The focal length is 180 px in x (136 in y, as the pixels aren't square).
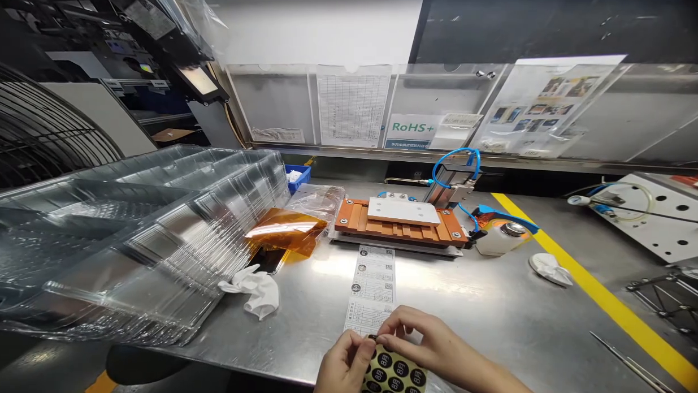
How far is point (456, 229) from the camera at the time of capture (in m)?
0.435

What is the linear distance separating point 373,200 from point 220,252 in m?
0.368

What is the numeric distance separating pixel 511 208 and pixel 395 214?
1.759 feet

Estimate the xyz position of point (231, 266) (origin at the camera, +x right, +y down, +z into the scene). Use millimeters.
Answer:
(-237, 188, 349)

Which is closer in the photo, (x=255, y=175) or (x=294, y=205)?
(x=255, y=175)

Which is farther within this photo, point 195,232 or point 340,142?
point 340,142

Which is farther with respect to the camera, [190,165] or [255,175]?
[190,165]

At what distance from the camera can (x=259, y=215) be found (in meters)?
0.433

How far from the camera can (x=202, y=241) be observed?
27.6cm

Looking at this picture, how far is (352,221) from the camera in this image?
0.445 meters

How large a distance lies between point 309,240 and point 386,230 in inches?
8.13

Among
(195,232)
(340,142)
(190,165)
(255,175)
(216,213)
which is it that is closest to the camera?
(195,232)

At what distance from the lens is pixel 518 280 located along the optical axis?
1.401ft

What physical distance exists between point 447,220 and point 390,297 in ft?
0.890

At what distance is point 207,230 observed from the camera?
28.3 centimetres

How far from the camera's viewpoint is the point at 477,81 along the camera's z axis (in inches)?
18.85

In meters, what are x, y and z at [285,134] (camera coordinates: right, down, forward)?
(-0.237, -0.306, 0.658)

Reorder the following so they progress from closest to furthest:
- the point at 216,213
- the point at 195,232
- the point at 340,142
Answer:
the point at 195,232
the point at 216,213
the point at 340,142

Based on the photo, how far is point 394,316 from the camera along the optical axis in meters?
0.264

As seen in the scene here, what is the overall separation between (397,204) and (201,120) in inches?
33.17

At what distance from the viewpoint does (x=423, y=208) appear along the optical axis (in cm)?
46.7

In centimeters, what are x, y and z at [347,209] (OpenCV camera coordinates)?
(-0.4, 4.7, 48.3)

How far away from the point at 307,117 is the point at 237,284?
0.646 m
